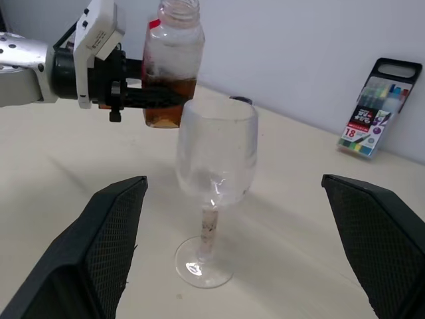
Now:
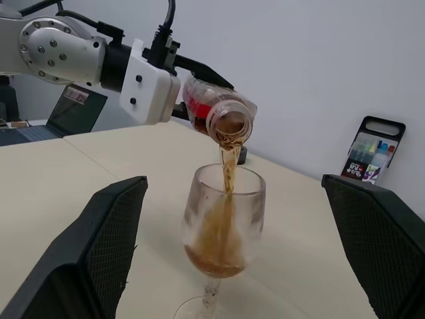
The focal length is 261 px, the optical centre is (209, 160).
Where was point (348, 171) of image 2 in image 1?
[356, 118]
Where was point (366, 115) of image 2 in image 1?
[379, 58]
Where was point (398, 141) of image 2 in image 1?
[412, 83]
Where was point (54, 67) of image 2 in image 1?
moved
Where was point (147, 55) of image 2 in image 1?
moved
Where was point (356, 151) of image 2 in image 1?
[366, 97]
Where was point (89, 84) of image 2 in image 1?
moved
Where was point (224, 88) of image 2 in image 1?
moved
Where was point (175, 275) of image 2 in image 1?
[178, 221]
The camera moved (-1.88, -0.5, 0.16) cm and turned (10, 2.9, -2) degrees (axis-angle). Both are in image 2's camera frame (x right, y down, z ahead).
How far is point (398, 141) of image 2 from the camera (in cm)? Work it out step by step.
Same point in image 1: (412, 83)
Lens distortion: too large to triangulate
Estimated depth ≈ 51.3 cm
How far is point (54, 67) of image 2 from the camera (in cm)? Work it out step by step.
Same point in image 1: it moved, so can't triangulate
Estimated depth ≈ 22.3 cm
